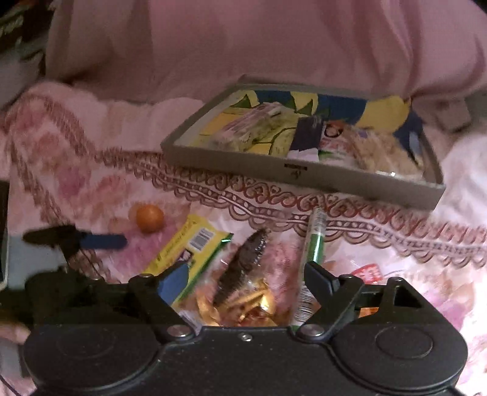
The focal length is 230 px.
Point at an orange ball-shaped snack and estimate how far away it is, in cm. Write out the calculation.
Pixel: (149, 218)
Opposite edges: (149, 203), (149, 234)
Span in pixels = 234 - 203 = 31 px
Physical span: about 3.4 cm
Distance from the camera = focal length * physical span / span in pixels = 230 * 3.4 / 31 = 25.2 cm
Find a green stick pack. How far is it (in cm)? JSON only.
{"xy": [317, 241], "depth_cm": 18.8}
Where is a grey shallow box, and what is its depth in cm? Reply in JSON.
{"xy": [304, 177], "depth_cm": 22.9}
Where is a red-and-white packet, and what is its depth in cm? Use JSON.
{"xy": [365, 273], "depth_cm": 13.1}
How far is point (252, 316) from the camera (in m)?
0.166
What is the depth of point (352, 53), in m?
0.328
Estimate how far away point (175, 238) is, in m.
0.217
